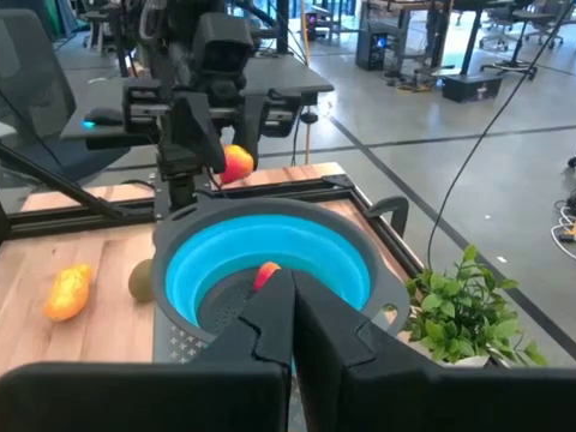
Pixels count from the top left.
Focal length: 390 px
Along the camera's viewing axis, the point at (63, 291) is 0.55 meters out.
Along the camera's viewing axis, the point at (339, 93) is 4.49 meters out.
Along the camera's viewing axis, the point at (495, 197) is 2.61 meters out.
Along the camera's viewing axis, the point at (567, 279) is 1.97 meters out.
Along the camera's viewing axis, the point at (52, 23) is 5.11 meters out.
